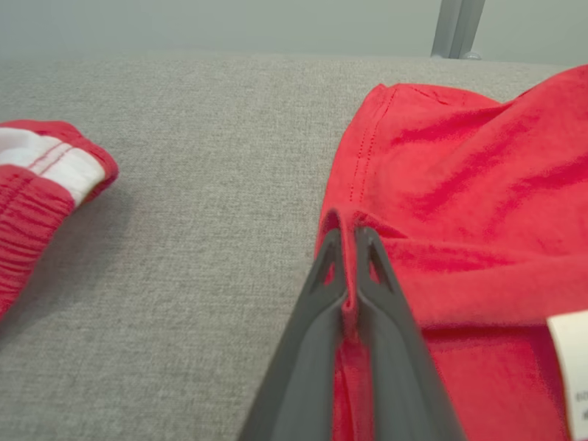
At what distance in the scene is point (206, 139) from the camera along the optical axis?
20.0 cm

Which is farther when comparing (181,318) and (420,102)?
(420,102)

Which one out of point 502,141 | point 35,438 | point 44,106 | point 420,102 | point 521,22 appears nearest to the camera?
point 35,438

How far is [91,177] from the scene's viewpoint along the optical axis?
5.36 inches

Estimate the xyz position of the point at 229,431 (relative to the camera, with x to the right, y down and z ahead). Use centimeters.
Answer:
(-1.8, 6.1, 10.6)

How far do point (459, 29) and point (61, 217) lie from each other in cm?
61.4

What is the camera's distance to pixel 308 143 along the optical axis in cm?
19.2

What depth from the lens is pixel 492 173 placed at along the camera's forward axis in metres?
0.156

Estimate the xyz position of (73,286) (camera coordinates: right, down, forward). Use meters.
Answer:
(-0.081, 0.025, 0.143)

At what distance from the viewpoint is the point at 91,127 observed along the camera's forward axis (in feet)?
0.716

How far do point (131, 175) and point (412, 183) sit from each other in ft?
0.435

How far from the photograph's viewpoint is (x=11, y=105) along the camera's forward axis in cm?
25.3

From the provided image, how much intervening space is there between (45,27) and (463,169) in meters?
0.693

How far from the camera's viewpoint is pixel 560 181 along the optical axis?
0.151m

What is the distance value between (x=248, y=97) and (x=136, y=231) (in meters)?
0.115

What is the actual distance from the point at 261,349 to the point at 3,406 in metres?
0.080

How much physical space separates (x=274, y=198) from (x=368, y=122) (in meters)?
0.067

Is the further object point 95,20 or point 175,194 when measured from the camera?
point 95,20

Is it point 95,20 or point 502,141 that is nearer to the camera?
point 502,141

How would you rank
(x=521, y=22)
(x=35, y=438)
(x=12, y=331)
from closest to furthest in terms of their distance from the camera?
(x=35, y=438), (x=12, y=331), (x=521, y=22)

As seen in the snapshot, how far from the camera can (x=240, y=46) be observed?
586 mm

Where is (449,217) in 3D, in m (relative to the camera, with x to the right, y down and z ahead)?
(0.065, -0.001, 0.143)

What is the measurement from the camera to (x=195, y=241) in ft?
0.499
